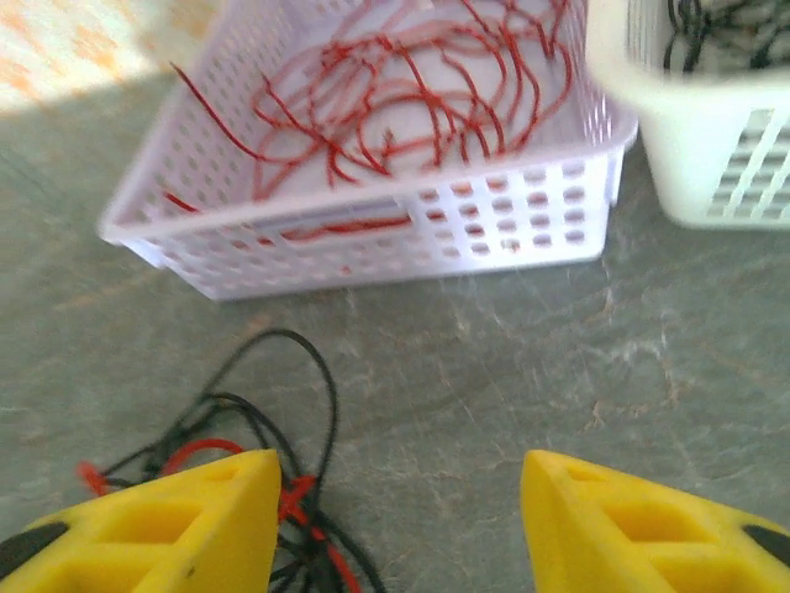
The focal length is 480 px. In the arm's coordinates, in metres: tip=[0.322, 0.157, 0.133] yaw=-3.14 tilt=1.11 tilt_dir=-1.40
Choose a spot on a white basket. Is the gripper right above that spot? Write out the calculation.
White basket: pixel (533, 209)
Going straight down, the gripper lands at: (501, 555)
Offset right in the picture: about 0.037 m
Offset up in the picture: about 0.124 m
Picture right, in the arm's axes = (cos(yaw), sin(yaw)) = (cos(-3.14), sin(-3.14)) = (-1.000, -0.002)
Picture up, in the arm's axes = (-sin(yaw), cos(yaw)) = (0.002, -1.000)
Move = offset right * picture right + offset up * picture up = 0.037 * (-1.000, -0.002) + 0.124 * (0.002, -1.000) = (-0.037, -0.124) m
New position = tip + move = (0.322, 0.157) + (-0.037, -0.124) = (0.285, 0.033) m
Distance to move = sqrt((-0.037)^2 + (-0.124)^2) = 0.129 m
Lined up (within 0.02 m)? 0.129 >= 0.02, so no
